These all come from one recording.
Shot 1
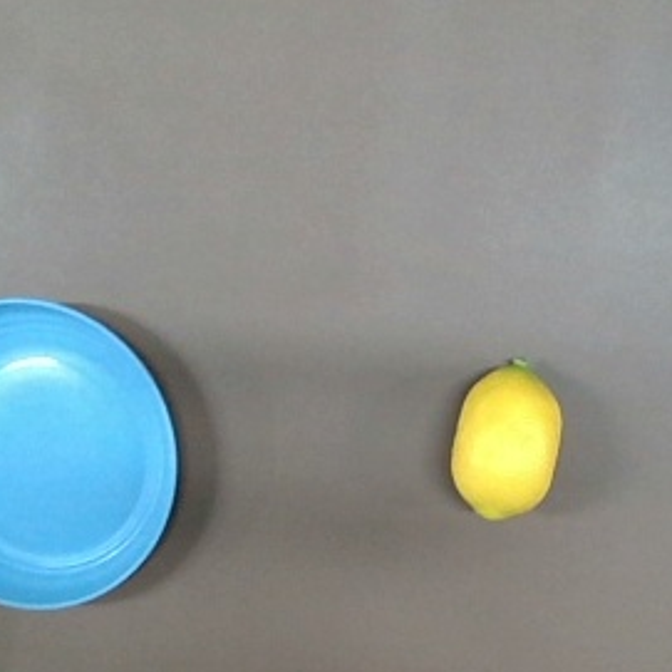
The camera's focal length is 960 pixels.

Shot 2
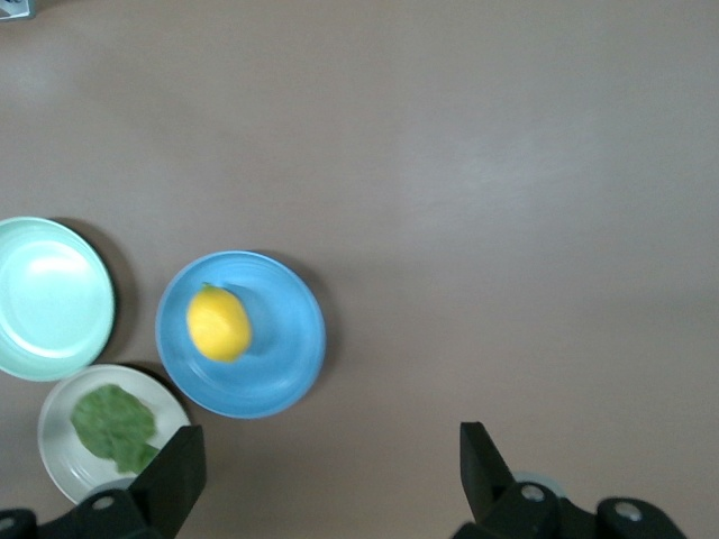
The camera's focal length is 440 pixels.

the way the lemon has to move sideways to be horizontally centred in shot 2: right.
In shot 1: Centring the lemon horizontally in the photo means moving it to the left.
